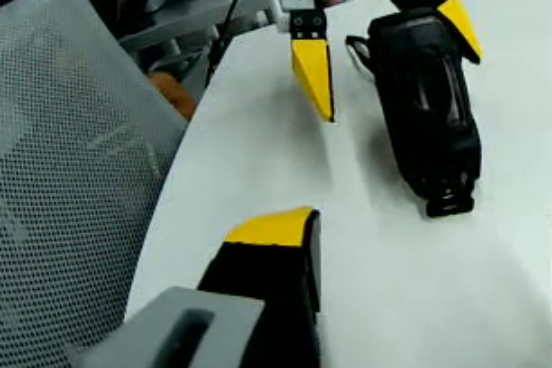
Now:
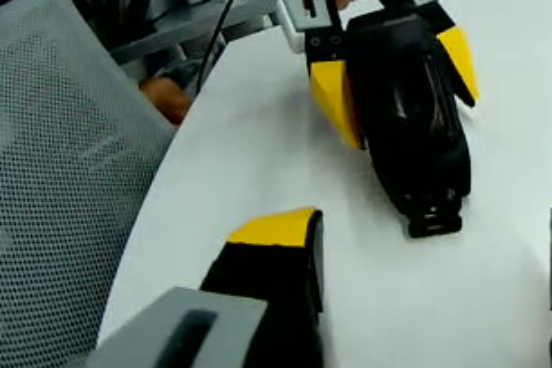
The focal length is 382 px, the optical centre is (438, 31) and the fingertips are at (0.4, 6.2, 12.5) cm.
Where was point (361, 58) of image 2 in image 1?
[384, 59]
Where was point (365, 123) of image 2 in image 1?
[387, 113]
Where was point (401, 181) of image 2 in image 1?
[417, 166]
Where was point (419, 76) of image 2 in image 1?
[438, 73]
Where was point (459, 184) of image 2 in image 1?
[471, 169]
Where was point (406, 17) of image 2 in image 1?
[425, 18]
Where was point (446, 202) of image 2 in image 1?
[459, 185]
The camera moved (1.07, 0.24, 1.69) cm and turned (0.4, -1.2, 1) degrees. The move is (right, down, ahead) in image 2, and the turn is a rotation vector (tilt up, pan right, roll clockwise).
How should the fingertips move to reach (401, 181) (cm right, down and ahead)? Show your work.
Match in image 1: (417, 166)
Lens distortion: too large to triangulate
Depth ≈ 15.9 cm
Right of the camera ≈ -1.6 cm
Down from the camera ≈ 6.6 cm
Offset = (right, down, depth) - fingertips = (-1.6, 6.6, 15.9) - (0.4, 6.2, 12.5) = (-2.0, 0.4, 3.4) cm
Between the fingers? no
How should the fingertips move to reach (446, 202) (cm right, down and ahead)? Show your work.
Match in image 1: (459, 185)
Lens distortion: too large to triangulate
Depth ≈ 15.7 cm
Right of the camera ≈ 0.3 cm
Down from the camera ≈ 7.6 cm
Offset = (right, down, depth) - fingertips = (0.3, 7.6, 15.7) - (0.4, 6.2, 12.5) = (-0.1, 1.4, 3.2) cm
Between the fingers? no
